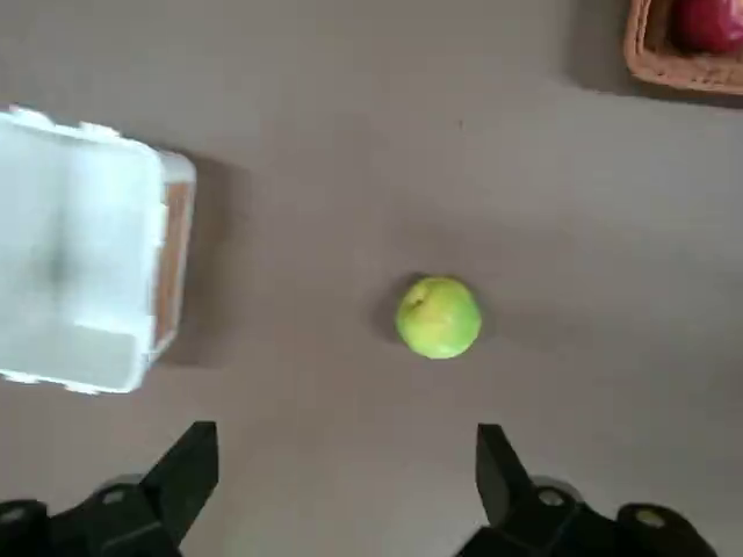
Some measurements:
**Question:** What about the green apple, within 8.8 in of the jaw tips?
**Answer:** nope

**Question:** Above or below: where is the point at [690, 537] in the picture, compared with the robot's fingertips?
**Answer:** below

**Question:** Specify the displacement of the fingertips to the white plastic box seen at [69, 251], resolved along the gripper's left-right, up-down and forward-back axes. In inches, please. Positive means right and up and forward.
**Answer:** (-12.1, 1.8, 11.9)

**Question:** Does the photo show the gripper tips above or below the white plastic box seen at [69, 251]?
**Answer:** below

